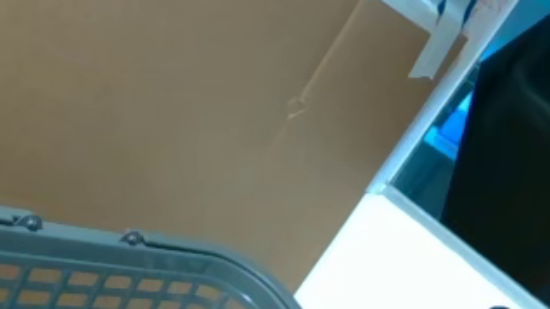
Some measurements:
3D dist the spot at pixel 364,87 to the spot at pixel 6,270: 455 millimetres
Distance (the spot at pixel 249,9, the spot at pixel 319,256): 411 millimetres
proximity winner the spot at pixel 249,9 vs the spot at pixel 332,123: the spot at pixel 249,9
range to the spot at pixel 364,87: 694 millimetres
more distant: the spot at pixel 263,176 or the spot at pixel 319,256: the spot at pixel 319,256
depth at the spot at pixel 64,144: 494 millimetres
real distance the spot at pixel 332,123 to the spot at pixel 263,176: 107 millimetres
